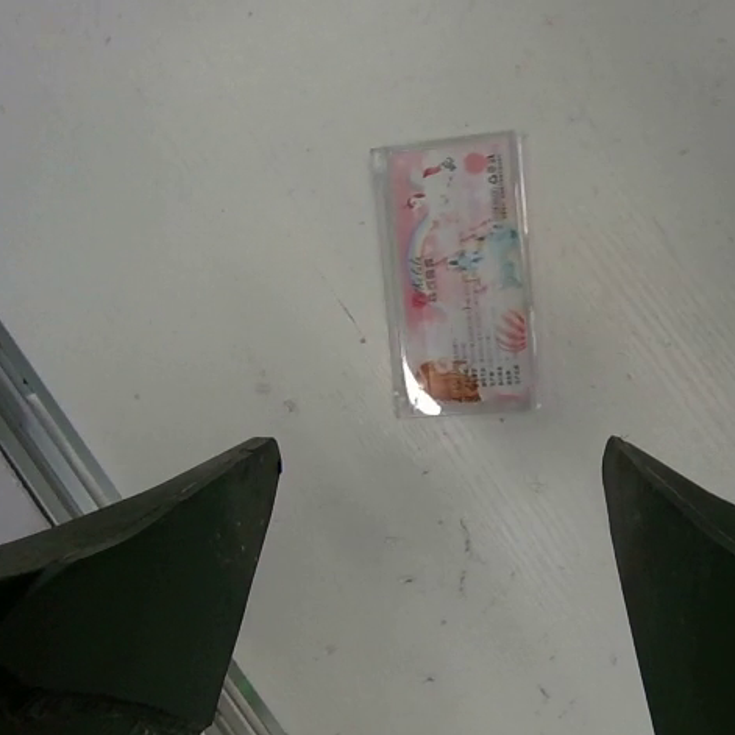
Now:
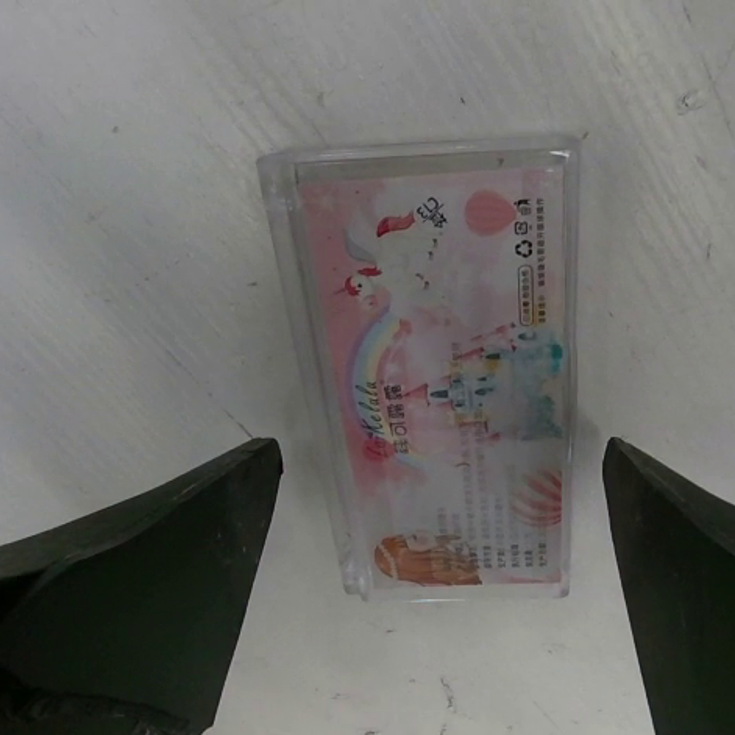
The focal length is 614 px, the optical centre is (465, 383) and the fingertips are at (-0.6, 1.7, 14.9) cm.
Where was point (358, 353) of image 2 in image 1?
[411, 240]
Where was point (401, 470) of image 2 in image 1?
[432, 313]
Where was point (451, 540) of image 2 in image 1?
[461, 364]
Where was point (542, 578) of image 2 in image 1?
[518, 394]
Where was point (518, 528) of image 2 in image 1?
[501, 353]
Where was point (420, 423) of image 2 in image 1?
[443, 281]
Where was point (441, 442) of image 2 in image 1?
[454, 293]
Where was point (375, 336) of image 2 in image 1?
[420, 230]
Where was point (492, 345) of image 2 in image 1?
[479, 232]
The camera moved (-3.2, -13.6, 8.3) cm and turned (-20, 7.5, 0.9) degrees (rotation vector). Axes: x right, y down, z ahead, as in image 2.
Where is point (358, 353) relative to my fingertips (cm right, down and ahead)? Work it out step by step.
Match in image 1: (411, 240)
Lens distortion: small
Without the rotation = (411, 240) rotated by (20, -7.5, -0.9) degrees = (307, -23)
Disparity in y = -23 − 353 = -376 px
Pixels from centre = -23 − 383 = -406 px
Depth = (focal length × move down − pixels from centre × move ahead) ÷ disparity = (614 × (-13.6) − (-406) × 8.3) ÷ (-376) = (-8350.4 − (-3369.8)) ÷ (-376) = -4980.6 ÷ (-376) = 13.2 cm
Right of the camera = (x − centre x) × depth ÷ focal length = (358 − 465) × 13.2 ÷ 614 = -2.3 cm
Down from the camera = (y − centre y) × depth ÷ focal length = (353 − 383) × 13.2 ÷ 614 = -0.6 cm
Offset = (right, down, depth) − fingertips = (-2.3, -0.6, 13.2) − (-0.6, 1.7, 14.9) = (-1.7, -2.3, -1.7) cm
Would the fingertips close on that exact spot? no
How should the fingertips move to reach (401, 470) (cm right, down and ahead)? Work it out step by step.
Match in image 1: (432, 313)
Lens distortion: small
Without the rotation = (432, 313) rotated by (20, -7.5, -0.9) degrees = (338, 74)
Disparity in y = 74 − 470 = -396 px
Pixels from centre = 74 − 383 = -309 px
Depth = (focal length × move down − pixels from centre × move ahead) ÷ disparity = (614 × (-13.6) − (-309) × 8.3) ÷ (-396) = (-8350.4 − (-2564.7)) ÷ (-396) = -5785.7 ÷ (-396) = 14.6 cm
Right of the camera = (x − centre x) × depth ÷ focal length = (401 − 465) × 14.6 ÷ 614 = -1.5 cm
Down from the camera = (y − centre y) × depth ÷ focal length = (470 − 383) × 14.6 ÷ 614 = 2.1 cm
Offset = (right, down, depth) − fingertips = (-1.5, 2.1, 14.6) − (-0.6, 1.7, 14.9) = (-0.9, 0.4, -0.3) cm
Would the fingertips close on that exact spot? yes
